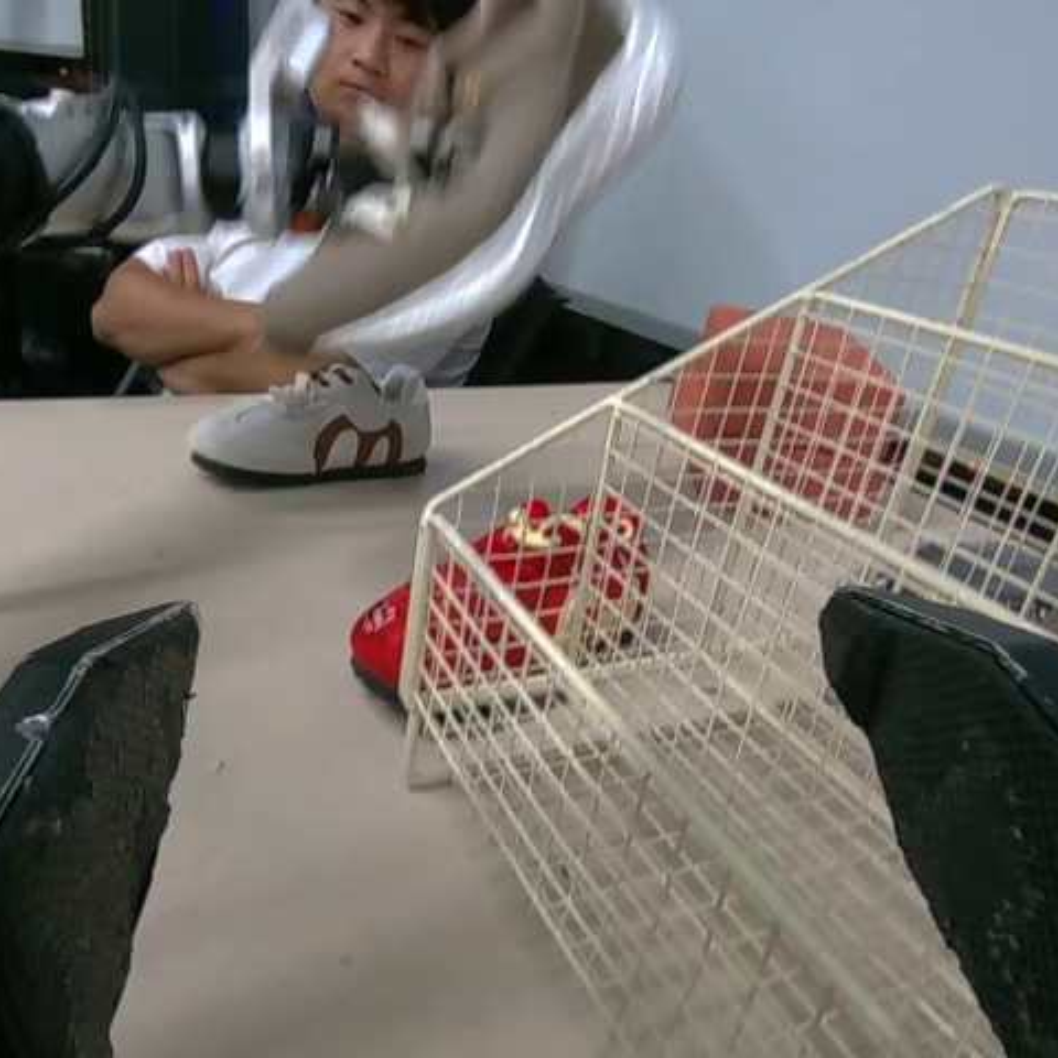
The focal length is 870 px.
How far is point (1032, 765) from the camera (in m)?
0.067
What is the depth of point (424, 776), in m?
0.316
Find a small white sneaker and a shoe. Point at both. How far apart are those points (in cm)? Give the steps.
Small white sneaker: at (340, 424), depth: about 53.8 cm
Shoe: at (530, 552), depth: about 36.5 cm
Difference in the image plane: about 12.6 cm
Depth difference = 53.8 - 36.5 = 17.3 cm
Straight-line distance = sqrt(difference in the image plane^2 + depth difference^2) = sqrt(12.6^2 + 17.3^2) = 21.4 cm
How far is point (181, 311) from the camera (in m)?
0.874
